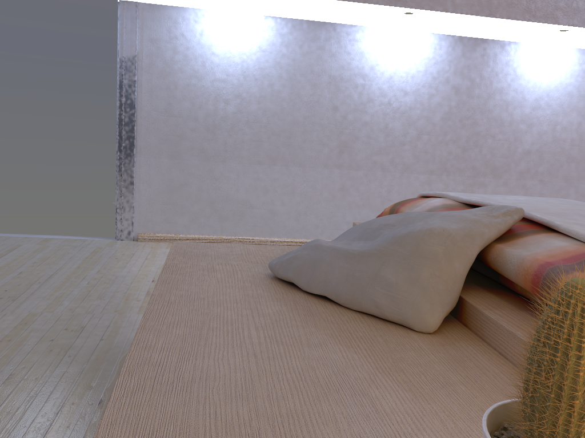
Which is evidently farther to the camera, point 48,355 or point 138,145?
point 138,145

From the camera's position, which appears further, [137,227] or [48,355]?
[137,227]

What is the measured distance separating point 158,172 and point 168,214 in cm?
25

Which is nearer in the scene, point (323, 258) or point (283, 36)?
point (323, 258)

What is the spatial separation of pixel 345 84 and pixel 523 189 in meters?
1.33

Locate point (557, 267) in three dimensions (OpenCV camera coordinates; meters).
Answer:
(0.48, 0.09, 0.92)

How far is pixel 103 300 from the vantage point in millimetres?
1913

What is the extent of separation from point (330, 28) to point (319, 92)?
356 mm

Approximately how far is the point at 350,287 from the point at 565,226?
0.48m

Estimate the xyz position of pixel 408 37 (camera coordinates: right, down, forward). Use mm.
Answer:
(673, -1058, 2947)

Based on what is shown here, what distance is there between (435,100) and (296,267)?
85.7 inches

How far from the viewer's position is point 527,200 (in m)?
1.56

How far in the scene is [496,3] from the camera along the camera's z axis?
276 cm

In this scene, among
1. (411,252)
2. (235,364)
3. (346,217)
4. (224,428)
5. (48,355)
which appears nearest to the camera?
(224,428)

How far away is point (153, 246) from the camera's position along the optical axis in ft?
9.28

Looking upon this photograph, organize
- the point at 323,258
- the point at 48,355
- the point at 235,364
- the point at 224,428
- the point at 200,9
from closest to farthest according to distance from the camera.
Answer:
1. the point at 224,428
2. the point at 235,364
3. the point at 323,258
4. the point at 48,355
5. the point at 200,9

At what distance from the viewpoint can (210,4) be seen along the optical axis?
2763mm

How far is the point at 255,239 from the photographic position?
3005mm

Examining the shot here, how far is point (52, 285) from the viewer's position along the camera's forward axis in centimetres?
205

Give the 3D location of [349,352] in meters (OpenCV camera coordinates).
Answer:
(0.10, 0.23, 0.87)

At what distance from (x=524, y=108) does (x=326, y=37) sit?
131 centimetres

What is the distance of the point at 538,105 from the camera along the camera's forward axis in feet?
10.3

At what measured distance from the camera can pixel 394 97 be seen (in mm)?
2998
